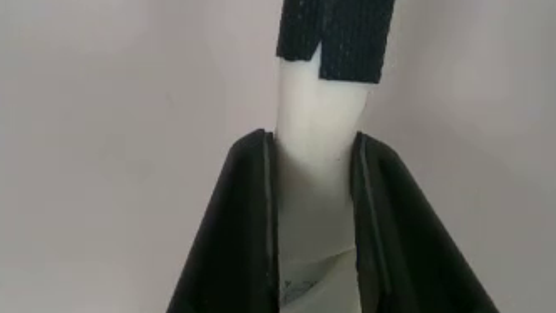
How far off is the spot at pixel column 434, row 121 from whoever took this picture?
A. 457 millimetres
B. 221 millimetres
B.
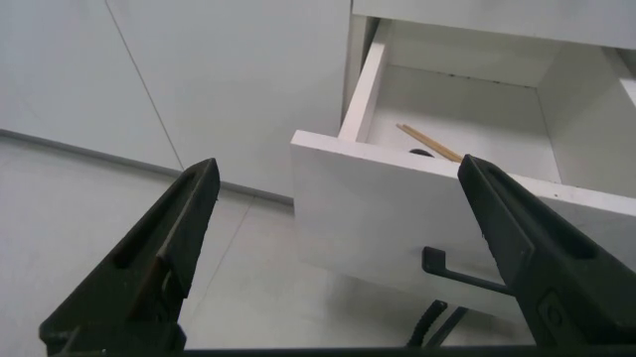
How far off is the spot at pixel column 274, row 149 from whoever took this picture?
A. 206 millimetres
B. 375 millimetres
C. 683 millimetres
C.
